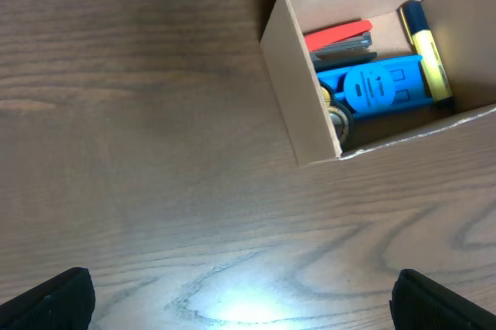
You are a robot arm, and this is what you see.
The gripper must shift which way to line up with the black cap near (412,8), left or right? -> right
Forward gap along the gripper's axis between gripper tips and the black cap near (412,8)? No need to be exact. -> approximately 31 centimeters
